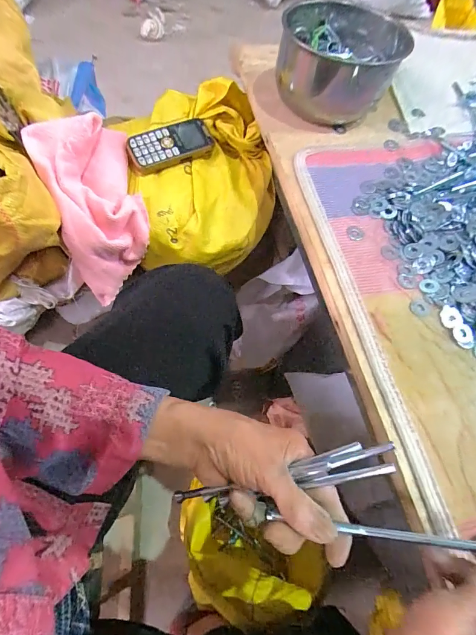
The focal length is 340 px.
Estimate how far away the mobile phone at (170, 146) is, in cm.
50.0
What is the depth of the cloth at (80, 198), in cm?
47.7
